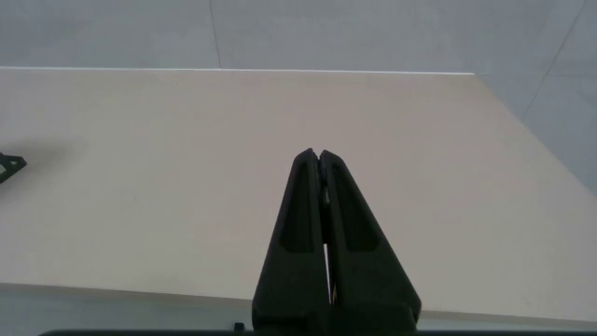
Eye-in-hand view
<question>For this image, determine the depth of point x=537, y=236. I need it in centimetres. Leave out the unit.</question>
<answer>34.3</answer>
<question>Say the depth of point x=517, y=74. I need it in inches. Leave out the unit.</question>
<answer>26.9</answer>
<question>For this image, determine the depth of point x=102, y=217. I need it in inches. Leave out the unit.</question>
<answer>14.4</answer>
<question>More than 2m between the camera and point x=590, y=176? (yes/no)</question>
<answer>no</answer>
